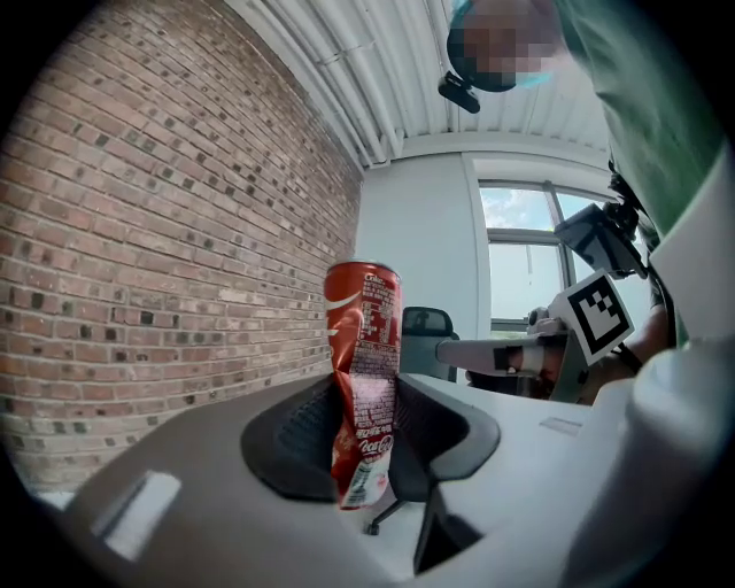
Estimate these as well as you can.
Estimate depth: the red soda can at pixel [362, 379]. Answer in inches. Number only.
3.2

Estimate depth: the spot at pixel [373, 139]. Answer in inches. Number only.
45.1

Estimate depth: the spot at pixel [464, 182]. Answer in inches. Number only.
49.8

Estimate depth: the spot at pixel [387, 331]. Answer in inches. Number only.
3.7

Estimate depth: the spot at pixel [467, 250]. Answer in inches. Number only.
46.9

